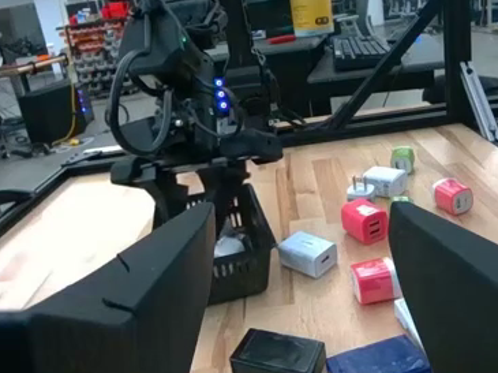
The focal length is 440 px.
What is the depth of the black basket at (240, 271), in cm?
42.7
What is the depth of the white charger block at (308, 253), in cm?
42.5
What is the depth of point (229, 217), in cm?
44.6
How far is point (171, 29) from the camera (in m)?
0.35
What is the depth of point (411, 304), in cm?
9.4
